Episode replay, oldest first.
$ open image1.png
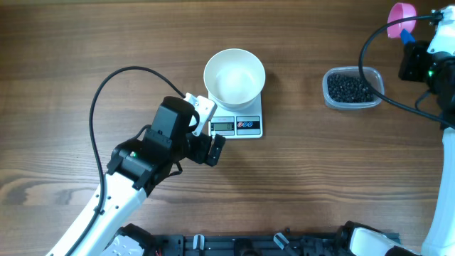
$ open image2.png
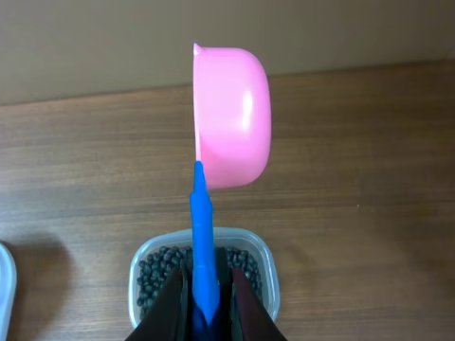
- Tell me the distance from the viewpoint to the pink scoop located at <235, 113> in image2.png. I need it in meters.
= 0.130
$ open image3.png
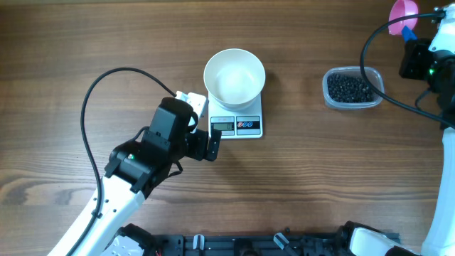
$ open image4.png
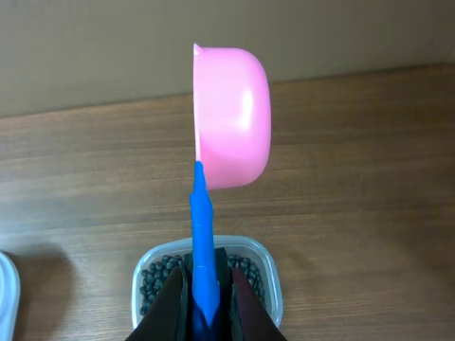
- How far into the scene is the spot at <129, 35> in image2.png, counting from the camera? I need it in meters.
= 0.448
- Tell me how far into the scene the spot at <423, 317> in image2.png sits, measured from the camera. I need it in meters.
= 0.380
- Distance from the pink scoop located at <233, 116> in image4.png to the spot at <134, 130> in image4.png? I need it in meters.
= 0.427
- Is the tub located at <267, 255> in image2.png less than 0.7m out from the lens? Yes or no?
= yes
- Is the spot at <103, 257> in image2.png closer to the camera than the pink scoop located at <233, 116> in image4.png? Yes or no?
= no
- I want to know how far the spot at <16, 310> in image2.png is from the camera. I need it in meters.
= 0.381
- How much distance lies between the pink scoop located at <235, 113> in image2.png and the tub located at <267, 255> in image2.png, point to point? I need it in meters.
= 0.244
